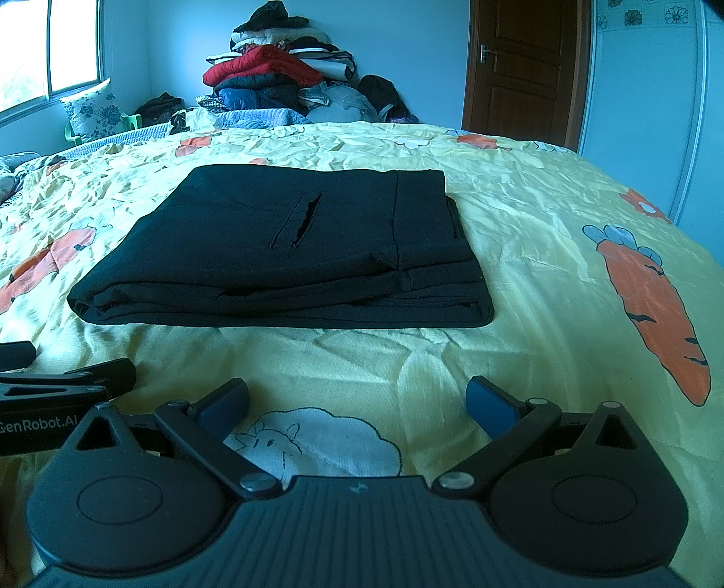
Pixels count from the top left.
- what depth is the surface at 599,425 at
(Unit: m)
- Close to 0.066 m.
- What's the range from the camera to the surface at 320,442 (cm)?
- 12.4 cm.
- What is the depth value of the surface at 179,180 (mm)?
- Its depth is about 395 mm.
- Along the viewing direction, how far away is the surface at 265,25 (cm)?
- 148.0 cm from the camera.
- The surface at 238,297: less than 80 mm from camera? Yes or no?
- no
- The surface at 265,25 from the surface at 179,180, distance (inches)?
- Close to 74.9 in.
